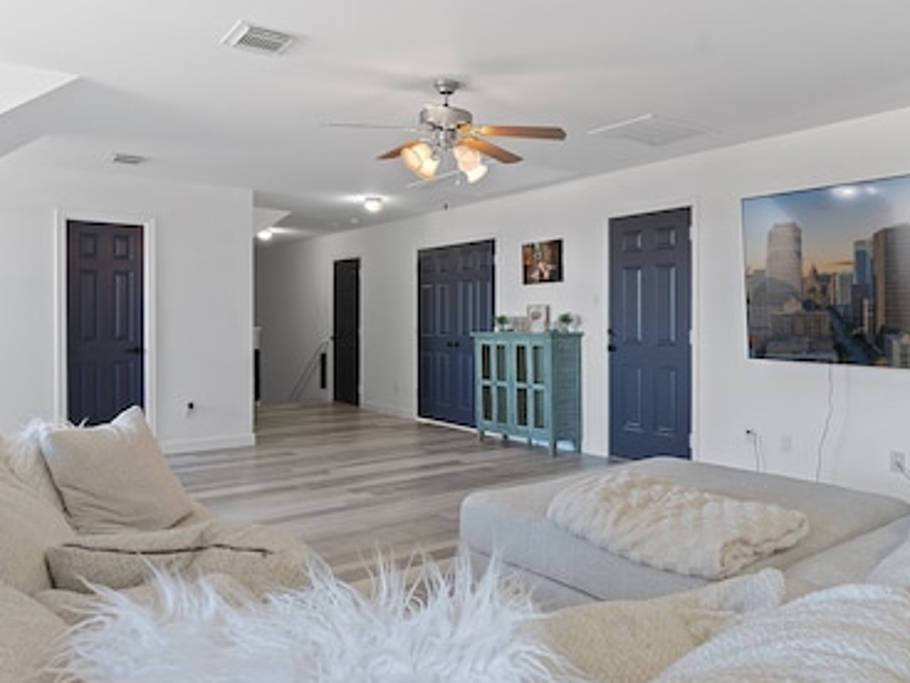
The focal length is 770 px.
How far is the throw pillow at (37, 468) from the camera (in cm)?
232.9
